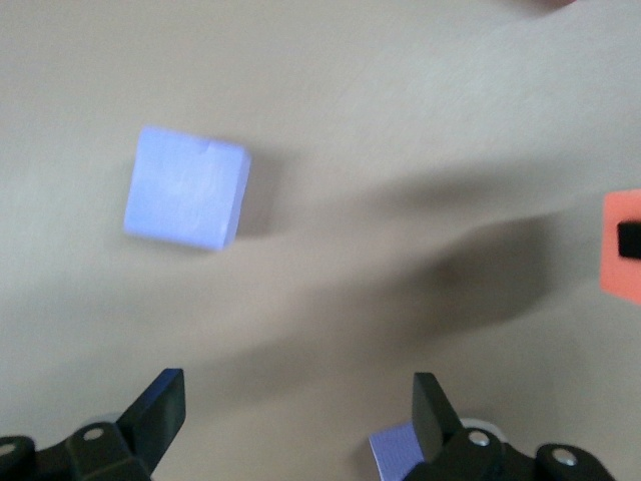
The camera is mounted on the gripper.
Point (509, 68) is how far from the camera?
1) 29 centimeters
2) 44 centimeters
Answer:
1
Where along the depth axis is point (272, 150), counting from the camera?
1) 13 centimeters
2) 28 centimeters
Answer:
2
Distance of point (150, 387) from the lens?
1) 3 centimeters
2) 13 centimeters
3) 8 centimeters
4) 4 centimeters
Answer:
2
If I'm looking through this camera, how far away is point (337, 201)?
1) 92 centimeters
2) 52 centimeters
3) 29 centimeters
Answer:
3
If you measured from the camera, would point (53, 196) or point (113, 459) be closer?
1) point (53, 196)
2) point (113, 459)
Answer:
2
